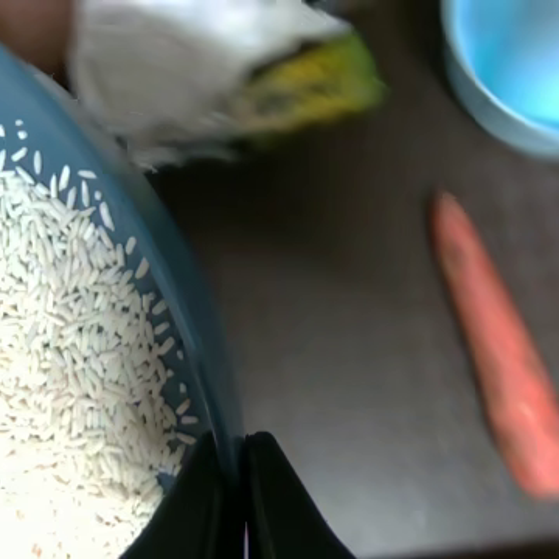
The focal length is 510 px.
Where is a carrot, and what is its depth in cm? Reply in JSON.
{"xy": [531, 434], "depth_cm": 20.5}
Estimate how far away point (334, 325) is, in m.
0.243
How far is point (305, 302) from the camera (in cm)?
24.7
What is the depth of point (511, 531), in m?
0.222
